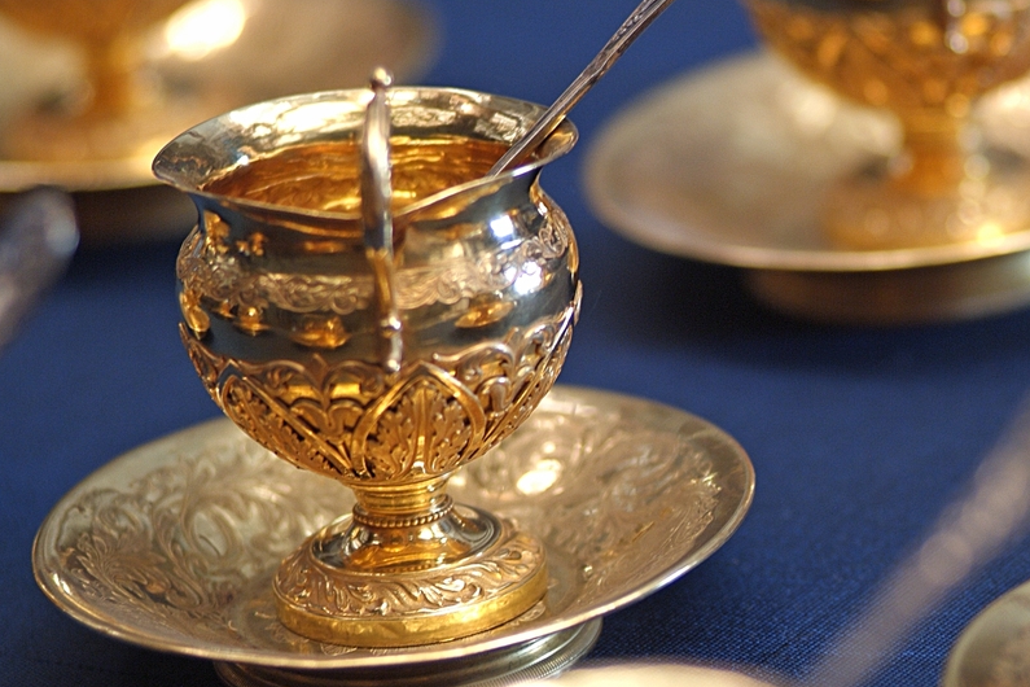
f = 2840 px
the cup rim near (215,128) to the engraved saucer rim near (426,653) straight line (mm): 119
length of the ornate gold cup near (337,360) (mm): 110
the ornate gold cup near (337,360) grip opening (mm): 76
size winner the engraved saucer rim near (426,653) or the cup rim near (215,128): engraved saucer rim
